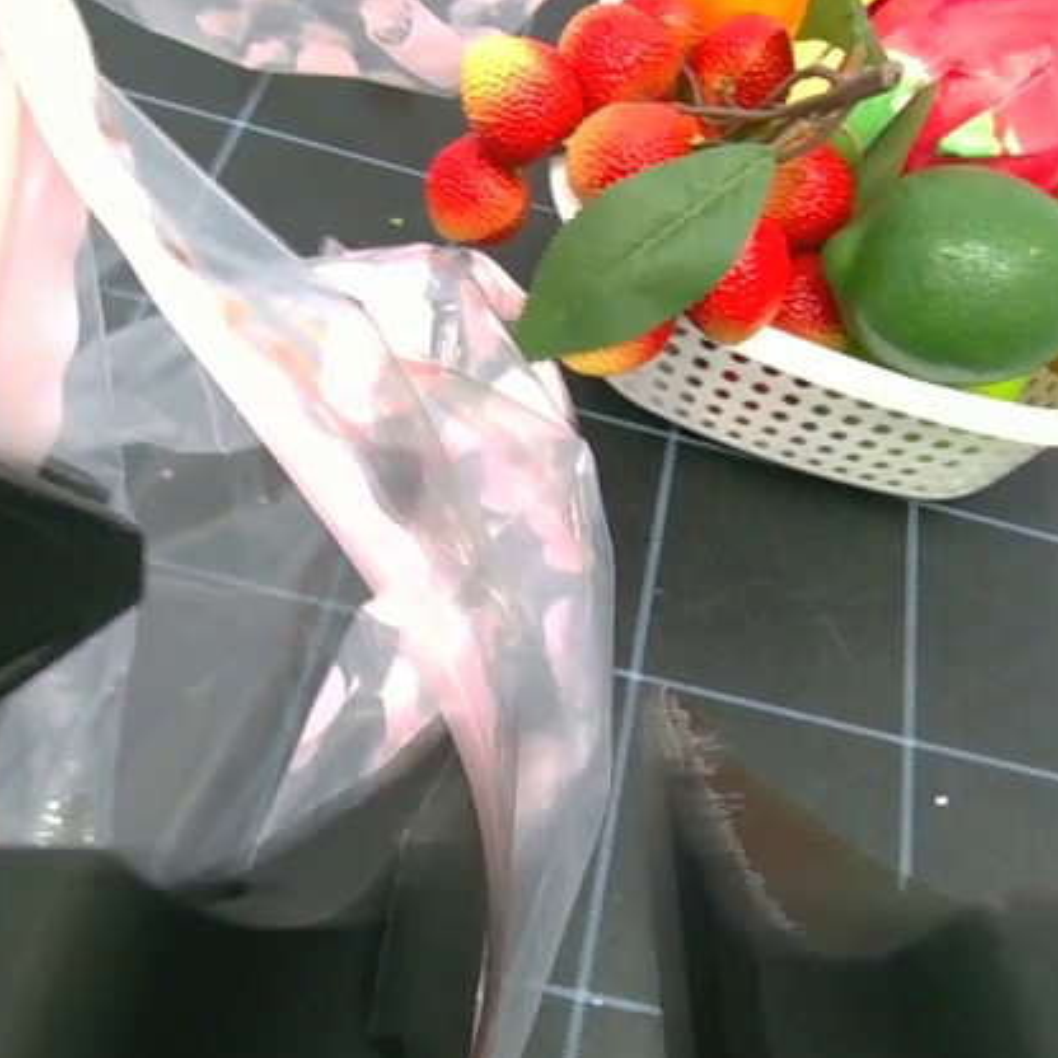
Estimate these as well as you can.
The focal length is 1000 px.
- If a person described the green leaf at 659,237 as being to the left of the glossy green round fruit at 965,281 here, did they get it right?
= yes
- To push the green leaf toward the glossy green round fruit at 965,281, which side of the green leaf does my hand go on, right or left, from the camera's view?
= left
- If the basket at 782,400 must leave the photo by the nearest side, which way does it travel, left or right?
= right
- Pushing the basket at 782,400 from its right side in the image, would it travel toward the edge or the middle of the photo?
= the middle
